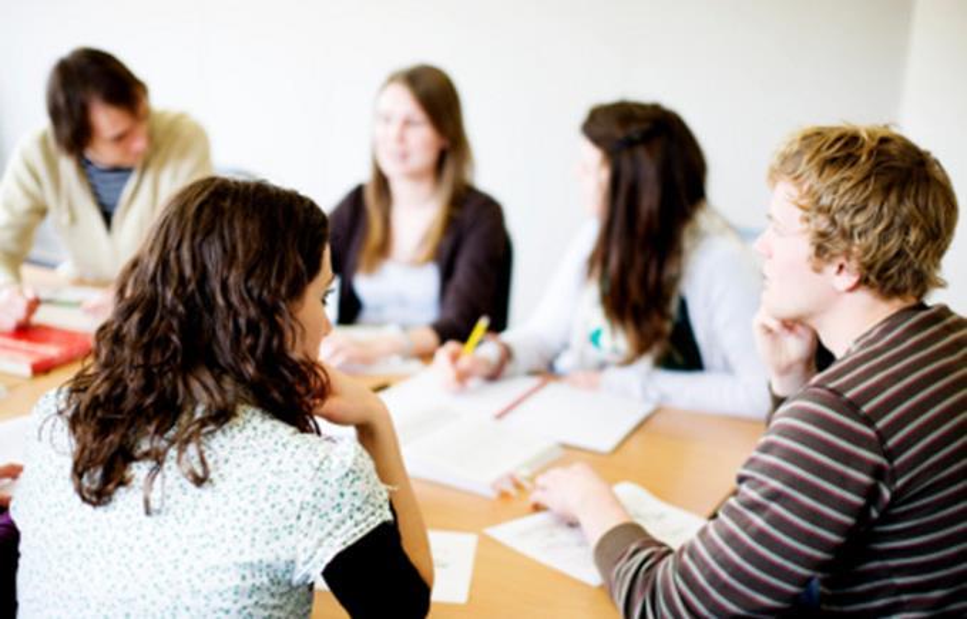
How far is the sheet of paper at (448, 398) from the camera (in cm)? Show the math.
Edges: (380, 392), (518, 398)
Actual span: about 28.0 cm
Apparent span = sqrt((518 - 380)^2 + (398 - 392)^2) = 138 px
Focal length: about 870 px
Depth = focal length * actual span / apparent span = 870 * 28.0 / 138 = 176.5 cm
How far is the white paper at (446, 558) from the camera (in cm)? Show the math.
Edges: (318, 578), (469, 592)
Actual span: about 20.5 cm
Apparent span = sqrt((469 - 318)^2 + (592 - 578)^2) = 152 px
Depth = focal length * actual span / apparent span = 870 * 20.5 / 152 = 117.3 cm
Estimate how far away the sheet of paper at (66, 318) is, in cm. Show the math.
Edges: (35, 311), (100, 323)
Actual span: about 14.6 cm
Apparent span = sqrt((100 - 35)^2 + (323 - 311)^2) = 66 px
Depth = focal length * actual span / apparent span = 870 * 14.6 / 66 = 192.5 cm
